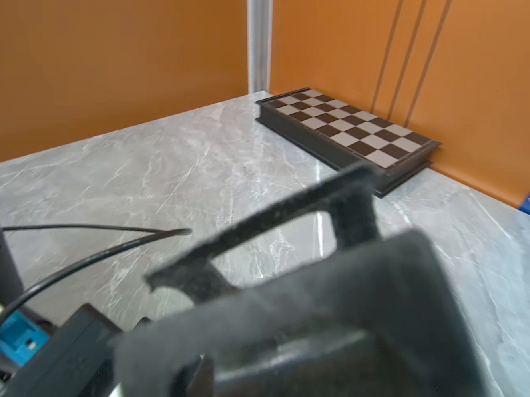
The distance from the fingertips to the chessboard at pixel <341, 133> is 41.9 centimeters.
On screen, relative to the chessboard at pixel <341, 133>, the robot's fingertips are lower.
